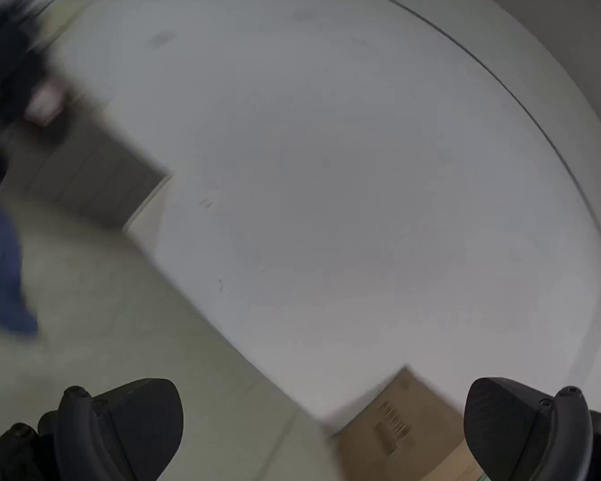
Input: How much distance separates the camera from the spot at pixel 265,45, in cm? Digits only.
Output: 140.2
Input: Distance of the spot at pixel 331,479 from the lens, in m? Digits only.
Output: 0.629
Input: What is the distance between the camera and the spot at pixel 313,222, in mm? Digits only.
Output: 1204
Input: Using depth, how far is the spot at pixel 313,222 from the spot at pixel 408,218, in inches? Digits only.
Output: 19.0
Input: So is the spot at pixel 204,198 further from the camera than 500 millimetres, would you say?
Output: Yes
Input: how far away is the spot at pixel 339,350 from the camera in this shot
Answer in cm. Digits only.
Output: 111.1
